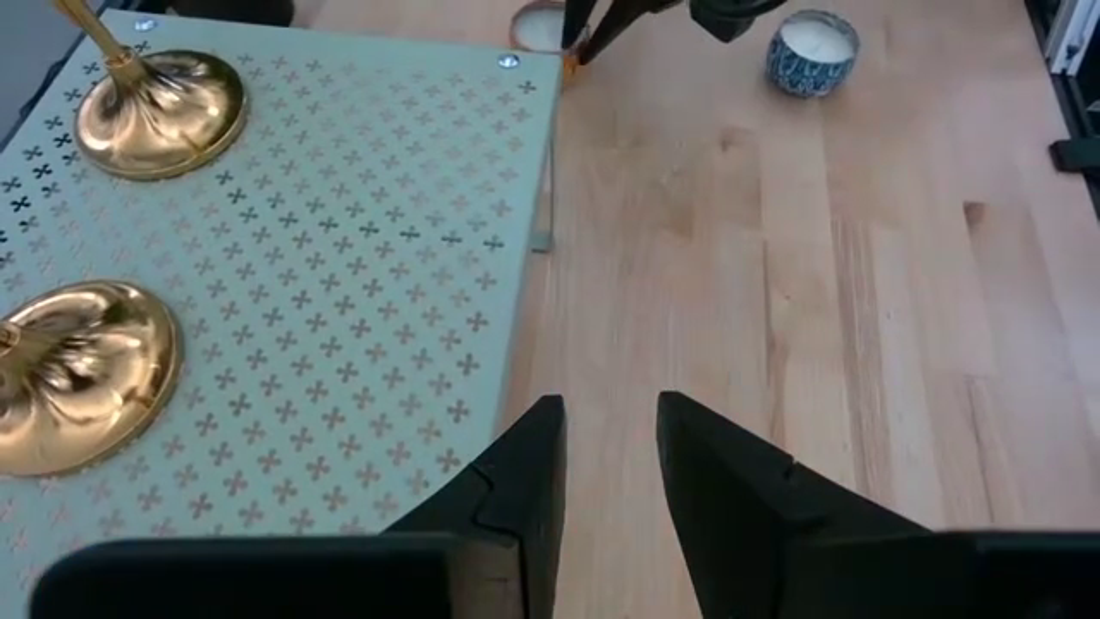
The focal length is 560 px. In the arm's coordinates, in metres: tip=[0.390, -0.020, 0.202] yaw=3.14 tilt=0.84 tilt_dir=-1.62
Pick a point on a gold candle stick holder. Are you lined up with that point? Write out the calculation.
Gold candle stick holder: pixel (162, 114)
Spot straight below the gripper: (558, 537)
Error right in the image ~ -0.159 m
Error up in the image ~ 0.135 m
Image right, in the arm's axes = (cos(yaw), sin(yaw)) = (cos(3.14), sin(3.14)) = (-1.000, 0.002)
Image up, in the arm's axes = (-sin(yaw), cos(yaw)) = (-0.002, -1.000)
Move = error right * image right + error up * image up = -0.159 * (-1.000, 0.002) + 0.135 * (-0.002, -1.000) = (0.159, -0.135) m
Target = tip + move = (0.390, -0.020) + (0.159, -0.135) = (0.549, -0.155) m
Distance to move = sqrt(0.159**2 + (-0.135)**2) = 0.209 m
Lined up (within 0.02 m)? 0.209 >= 0.02, so no
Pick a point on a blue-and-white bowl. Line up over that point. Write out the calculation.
Blue-and-white bowl: pixel (803, 76)
Spot straight below the gripper: (558, 537)
Error right in the image ~ 0.180 m
Error up in the image ~ 0.307 m
Image right, in the arm's axes = (cos(yaw), sin(yaw)) = (cos(3.14), sin(3.14)) = (-1.000, 0.002)
Image up, in the arm's axes = (-sin(yaw), cos(yaw)) = (-0.002, -1.000)
Move = error right * image right + error up * image up = 0.180 * (-1.000, 0.002) + 0.307 * (-0.002, -1.000) = (-0.181, -0.307) m
Target = tip + move = (0.390, -0.020) + (-0.181, -0.307) = (0.209, -0.327) m
Distance to move = sqrt((-0.181)**2 + (-0.307)**2) = 0.356 m
Lined up before moving (within 0.02 m)? 0.356 >= 0.02, so no
